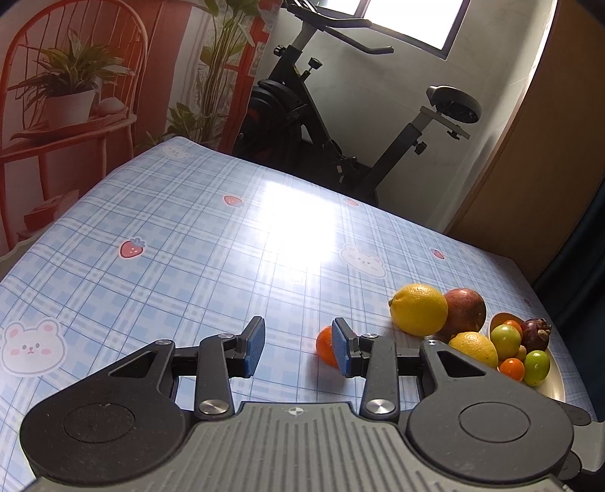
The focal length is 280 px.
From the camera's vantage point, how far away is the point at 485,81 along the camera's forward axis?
0.887 metres

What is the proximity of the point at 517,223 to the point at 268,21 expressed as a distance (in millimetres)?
1094

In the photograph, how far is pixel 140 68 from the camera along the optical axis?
56.2 centimetres

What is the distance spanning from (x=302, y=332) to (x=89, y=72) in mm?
751

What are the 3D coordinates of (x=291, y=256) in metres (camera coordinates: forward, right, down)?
(0.333, -0.007, 0.001)

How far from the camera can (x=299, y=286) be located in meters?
0.299

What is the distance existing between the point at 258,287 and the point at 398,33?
1.529 metres

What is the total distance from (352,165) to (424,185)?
1.940ft

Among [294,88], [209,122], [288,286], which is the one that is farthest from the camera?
[294,88]

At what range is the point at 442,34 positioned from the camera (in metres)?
0.982

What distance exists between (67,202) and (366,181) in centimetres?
106.1

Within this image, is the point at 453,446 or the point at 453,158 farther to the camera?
the point at 453,158

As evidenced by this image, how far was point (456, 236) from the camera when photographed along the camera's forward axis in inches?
27.64

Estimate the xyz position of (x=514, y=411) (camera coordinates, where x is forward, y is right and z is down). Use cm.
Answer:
(4.8, 5.6, 4.0)

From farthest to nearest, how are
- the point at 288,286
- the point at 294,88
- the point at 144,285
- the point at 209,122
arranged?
1. the point at 294,88
2. the point at 209,122
3. the point at 288,286
4. the point at 144,285

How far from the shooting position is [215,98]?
890 mm

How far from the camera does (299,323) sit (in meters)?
0.263

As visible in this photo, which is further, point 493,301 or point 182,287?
point 493,301

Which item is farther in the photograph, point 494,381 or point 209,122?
point 209,122

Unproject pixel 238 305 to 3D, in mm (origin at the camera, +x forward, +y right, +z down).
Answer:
(254, -54, 46)

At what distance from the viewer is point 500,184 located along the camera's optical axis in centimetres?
57.8

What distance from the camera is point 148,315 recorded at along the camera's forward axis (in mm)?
212

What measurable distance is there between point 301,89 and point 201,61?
453 mm
